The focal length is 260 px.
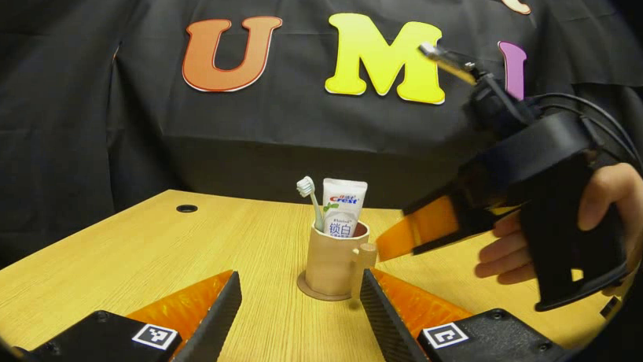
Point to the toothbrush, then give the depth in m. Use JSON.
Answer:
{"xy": [306, 190], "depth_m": 0.260}

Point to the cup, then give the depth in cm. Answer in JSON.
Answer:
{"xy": [336, 266], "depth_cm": 28.0}

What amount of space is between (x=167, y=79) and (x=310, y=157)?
475 millimetres

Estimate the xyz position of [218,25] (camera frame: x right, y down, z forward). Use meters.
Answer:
(-0.287, -0.504, 0.543)

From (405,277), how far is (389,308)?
273 millimetres

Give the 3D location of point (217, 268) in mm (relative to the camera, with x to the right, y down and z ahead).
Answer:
(-144, 143, 314)

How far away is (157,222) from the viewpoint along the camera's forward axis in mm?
418

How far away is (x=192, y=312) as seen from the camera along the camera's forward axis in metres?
0.091

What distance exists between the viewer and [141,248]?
1.025ft

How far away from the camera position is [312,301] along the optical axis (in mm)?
274

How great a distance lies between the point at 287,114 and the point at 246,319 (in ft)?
1.721

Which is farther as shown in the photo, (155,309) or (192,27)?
(192,27)

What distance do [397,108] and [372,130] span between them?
98mm

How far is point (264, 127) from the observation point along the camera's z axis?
60.5 centimetres

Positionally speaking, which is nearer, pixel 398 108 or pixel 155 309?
pixel 155 309

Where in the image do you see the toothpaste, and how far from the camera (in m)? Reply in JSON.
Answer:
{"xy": [343, 207], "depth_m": 0.275}

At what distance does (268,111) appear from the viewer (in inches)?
23.60

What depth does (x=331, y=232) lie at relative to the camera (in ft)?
0.926

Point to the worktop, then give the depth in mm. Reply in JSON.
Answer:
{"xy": [268, 347], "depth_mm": 188}

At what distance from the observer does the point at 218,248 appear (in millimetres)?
373

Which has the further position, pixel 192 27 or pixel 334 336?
pixel 192 27
